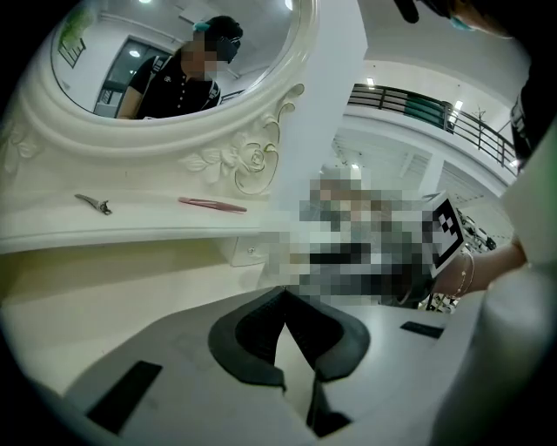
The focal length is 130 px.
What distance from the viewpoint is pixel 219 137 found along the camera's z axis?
189mm

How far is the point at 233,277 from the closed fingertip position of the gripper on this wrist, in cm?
13.1

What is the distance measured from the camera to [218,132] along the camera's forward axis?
0.590 ft

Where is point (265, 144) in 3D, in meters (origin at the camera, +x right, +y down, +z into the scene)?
(-0.036, -0.180, 0.273)

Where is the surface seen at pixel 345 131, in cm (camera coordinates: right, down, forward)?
(131.7, -185.6, 218.4)

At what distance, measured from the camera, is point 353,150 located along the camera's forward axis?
3.043m

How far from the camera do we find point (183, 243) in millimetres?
207

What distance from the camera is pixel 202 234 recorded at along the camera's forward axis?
0.133 meters

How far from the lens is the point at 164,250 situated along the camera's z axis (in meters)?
0.174

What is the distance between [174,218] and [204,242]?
126mm

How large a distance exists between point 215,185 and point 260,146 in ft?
0.430

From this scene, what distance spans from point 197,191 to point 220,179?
49 millimetres

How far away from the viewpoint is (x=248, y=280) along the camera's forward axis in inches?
8.15

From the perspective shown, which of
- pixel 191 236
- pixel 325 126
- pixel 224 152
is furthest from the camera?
pixel 325 126

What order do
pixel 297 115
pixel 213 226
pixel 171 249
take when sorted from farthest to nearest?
pixel 297 115 → pixel 171 249 → pixel 213 226

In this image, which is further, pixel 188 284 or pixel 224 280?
pixel 224 280

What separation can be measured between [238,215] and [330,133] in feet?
1.909

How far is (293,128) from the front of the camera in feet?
1.121

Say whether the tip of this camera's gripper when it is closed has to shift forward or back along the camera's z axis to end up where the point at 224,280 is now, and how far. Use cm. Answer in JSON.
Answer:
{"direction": "forward", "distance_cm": 7.8}

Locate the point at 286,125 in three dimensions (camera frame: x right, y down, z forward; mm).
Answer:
(17, -270, 317)

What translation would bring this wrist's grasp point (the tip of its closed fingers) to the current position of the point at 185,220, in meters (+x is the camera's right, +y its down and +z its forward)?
(-0.116, -0.056, 0.021)

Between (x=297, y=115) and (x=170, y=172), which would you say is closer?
(x=170, y=172)

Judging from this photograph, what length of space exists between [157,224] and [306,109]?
0.475 m

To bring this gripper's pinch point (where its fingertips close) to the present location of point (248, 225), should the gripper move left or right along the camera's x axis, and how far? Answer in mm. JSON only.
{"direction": "left", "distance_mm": 55}

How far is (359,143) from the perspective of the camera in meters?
2.484

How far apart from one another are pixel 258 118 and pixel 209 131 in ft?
0.351
